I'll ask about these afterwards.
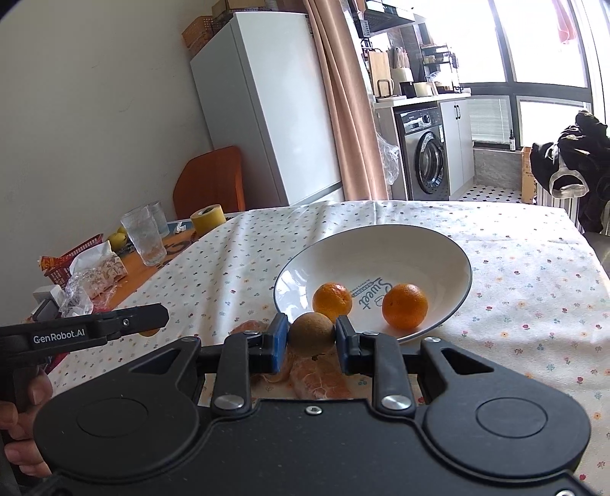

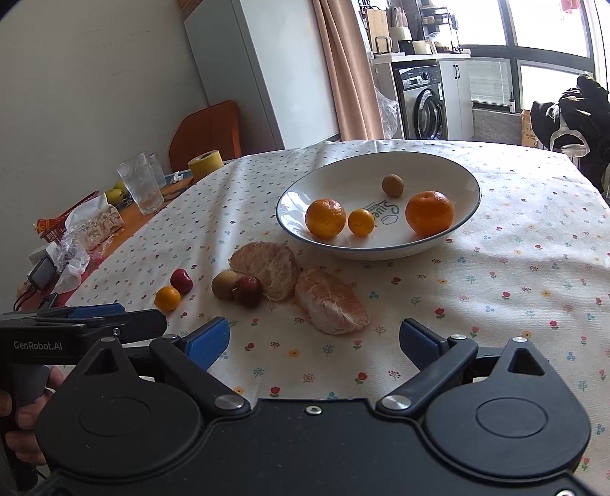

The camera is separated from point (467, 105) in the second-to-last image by 82.7 inches.
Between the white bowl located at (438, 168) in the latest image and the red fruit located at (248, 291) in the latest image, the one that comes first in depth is the red fruit.
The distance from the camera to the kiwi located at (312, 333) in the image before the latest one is 4.9 inches.
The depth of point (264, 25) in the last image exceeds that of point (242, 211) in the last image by 17.0 inches.
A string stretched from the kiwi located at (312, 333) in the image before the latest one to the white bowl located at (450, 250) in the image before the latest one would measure 9.0 inches.
